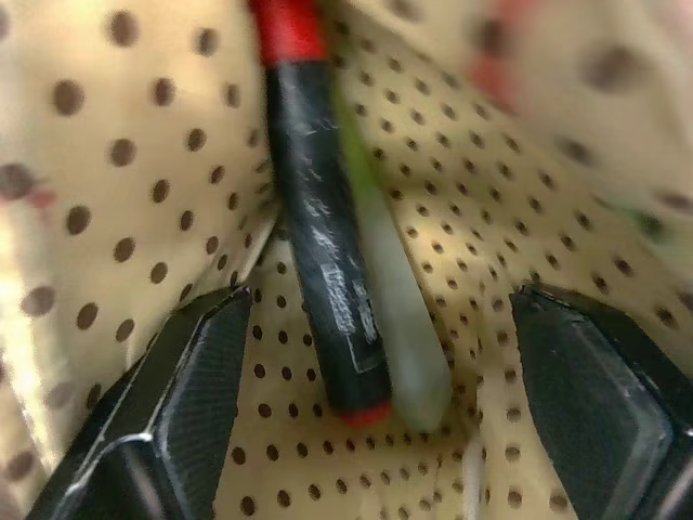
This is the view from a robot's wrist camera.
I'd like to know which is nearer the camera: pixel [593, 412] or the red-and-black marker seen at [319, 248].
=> Pixel [593, 412]
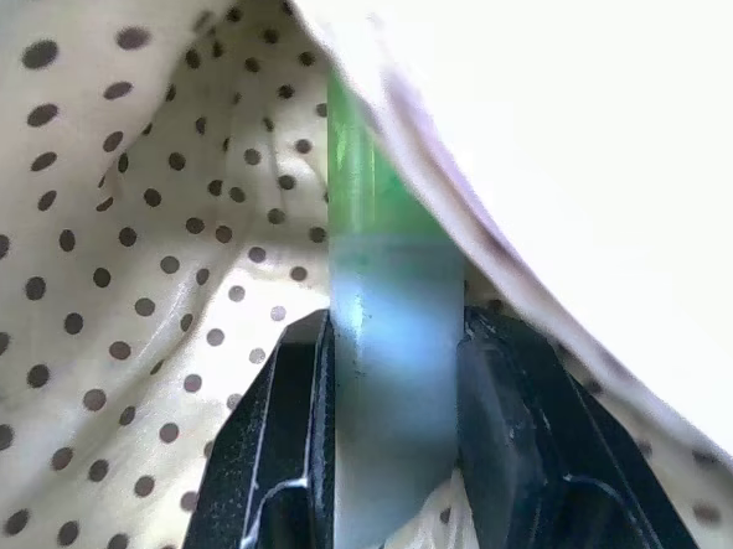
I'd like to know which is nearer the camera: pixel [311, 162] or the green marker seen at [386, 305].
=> The green marker seen at [386, 305]
